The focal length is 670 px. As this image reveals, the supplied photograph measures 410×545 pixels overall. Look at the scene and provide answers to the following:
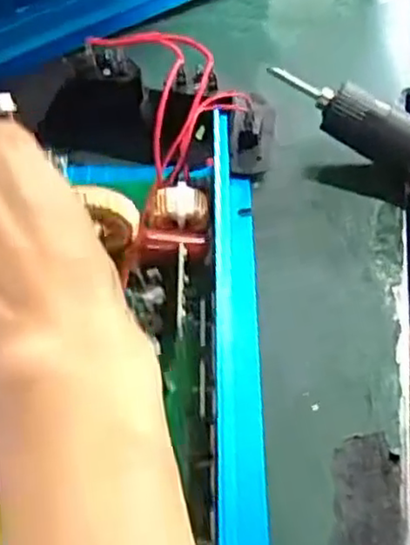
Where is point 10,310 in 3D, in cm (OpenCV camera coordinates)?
(-6.1, 1.2, 21.7)

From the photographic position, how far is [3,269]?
0.22 metres

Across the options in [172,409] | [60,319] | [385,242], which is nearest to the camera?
[60,319]

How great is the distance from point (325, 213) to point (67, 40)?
0.22m

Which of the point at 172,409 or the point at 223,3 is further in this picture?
the point at 223,3

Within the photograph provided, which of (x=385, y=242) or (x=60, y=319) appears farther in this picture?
(x=385, y=242)

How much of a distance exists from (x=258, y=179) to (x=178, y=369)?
0.14 m

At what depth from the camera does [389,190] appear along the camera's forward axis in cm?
41.3

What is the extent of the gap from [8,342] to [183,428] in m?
0.11

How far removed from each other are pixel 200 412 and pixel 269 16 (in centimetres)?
32.3

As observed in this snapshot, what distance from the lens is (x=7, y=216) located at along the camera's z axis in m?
0.23

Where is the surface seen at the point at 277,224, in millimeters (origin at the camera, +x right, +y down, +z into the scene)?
(42, -28, 384)

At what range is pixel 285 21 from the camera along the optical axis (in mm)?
489

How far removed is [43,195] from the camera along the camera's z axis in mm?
248

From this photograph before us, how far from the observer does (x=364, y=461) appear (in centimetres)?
31.2

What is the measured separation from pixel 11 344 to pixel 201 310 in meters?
0.12

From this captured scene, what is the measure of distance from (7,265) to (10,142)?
59mm

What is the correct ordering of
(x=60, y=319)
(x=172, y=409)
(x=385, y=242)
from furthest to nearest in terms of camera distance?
(x=385, y=242) > (x=172, y=409) > (x=60, y=319)

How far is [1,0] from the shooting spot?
0.42 m

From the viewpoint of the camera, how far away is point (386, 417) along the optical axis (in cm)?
32.6

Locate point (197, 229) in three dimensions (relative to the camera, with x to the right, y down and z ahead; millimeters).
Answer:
(-4, -22, 335)

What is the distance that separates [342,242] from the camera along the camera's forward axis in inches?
14.90
